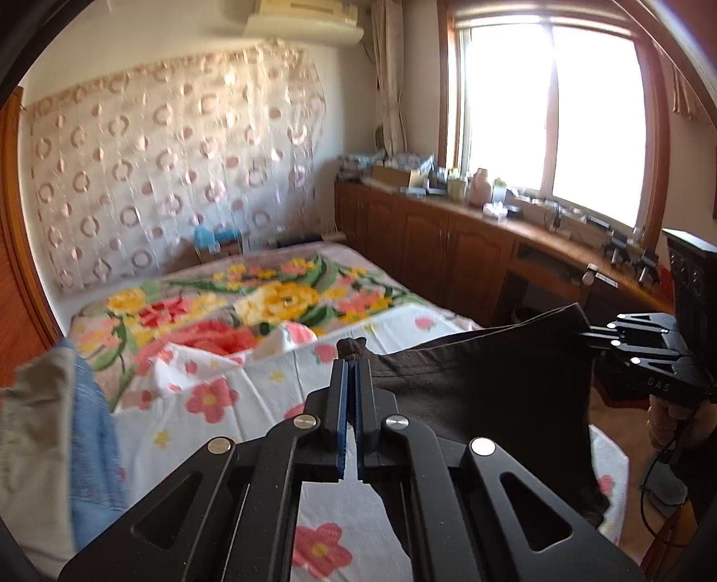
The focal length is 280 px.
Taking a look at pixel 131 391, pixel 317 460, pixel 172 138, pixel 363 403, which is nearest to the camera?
pixel 317 460

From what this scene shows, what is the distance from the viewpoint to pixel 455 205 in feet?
4.166

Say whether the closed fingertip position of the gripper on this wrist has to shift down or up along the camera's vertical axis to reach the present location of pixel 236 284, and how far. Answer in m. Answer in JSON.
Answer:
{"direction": "up", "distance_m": 0.106}

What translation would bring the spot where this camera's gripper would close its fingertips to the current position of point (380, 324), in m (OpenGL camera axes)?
(0.043, 0.004, -0.262)

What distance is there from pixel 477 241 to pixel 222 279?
3.574 ft

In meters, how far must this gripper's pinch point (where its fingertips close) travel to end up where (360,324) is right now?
0.260

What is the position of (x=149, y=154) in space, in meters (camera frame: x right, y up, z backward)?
(-1.128, 0.832, -1.074)

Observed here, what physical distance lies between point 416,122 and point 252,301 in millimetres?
1545

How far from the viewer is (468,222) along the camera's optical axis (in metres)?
1.135

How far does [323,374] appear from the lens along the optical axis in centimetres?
31.4

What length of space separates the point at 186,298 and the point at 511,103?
184.7 cm

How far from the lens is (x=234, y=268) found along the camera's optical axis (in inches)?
42.80

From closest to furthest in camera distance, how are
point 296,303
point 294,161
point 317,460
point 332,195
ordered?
point 317,460 → point 296,303 → point 294,161 → point 332,195

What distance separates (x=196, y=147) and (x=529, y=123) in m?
1.857

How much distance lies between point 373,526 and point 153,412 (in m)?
0.260

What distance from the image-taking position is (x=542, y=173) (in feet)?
3.611

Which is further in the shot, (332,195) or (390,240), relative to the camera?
(332,195)

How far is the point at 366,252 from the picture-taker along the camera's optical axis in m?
1.800

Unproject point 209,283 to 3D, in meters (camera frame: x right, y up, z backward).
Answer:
(-0.545, 0.077, -0.976)

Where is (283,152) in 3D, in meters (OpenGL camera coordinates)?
(-0.421, 0.949, -1.530)

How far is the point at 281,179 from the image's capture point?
5.285 feet

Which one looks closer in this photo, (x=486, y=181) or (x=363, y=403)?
(x=363, y=403)

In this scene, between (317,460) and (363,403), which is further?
(363,403)

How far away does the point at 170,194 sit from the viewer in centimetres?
126.3

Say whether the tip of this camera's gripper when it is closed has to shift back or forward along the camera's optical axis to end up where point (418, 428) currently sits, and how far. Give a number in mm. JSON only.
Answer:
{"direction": "back", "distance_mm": 59}

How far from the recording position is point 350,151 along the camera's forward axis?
1771 mm

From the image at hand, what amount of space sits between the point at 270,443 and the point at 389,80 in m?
2.004
